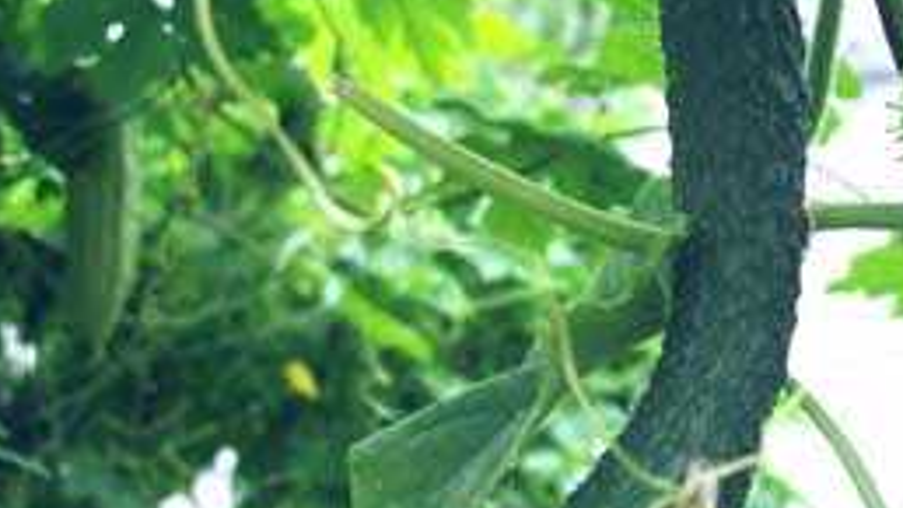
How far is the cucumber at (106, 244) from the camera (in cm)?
134.0
